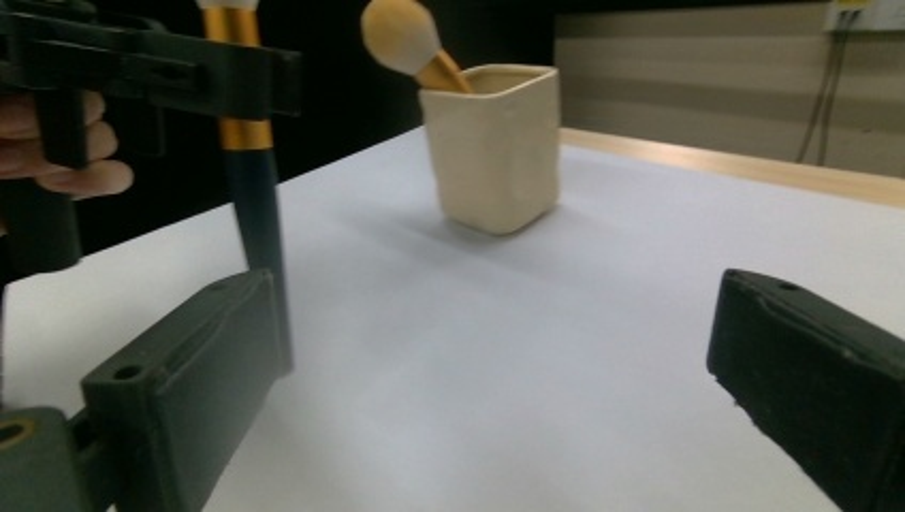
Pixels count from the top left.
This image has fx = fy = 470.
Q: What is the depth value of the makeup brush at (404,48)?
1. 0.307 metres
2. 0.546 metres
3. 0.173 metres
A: 1. 0.307 metres
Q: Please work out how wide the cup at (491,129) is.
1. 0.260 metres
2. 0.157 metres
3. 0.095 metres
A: 3. 0.095 metres
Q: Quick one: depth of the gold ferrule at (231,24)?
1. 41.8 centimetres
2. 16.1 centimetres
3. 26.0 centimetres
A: 2. 16.1 centimetres
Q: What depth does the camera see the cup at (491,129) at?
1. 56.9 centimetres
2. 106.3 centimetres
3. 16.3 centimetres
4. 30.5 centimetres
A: 4. 30.5 centimetres
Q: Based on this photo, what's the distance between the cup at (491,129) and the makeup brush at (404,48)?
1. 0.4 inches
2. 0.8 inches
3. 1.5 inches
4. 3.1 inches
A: 4. 3.1 inches
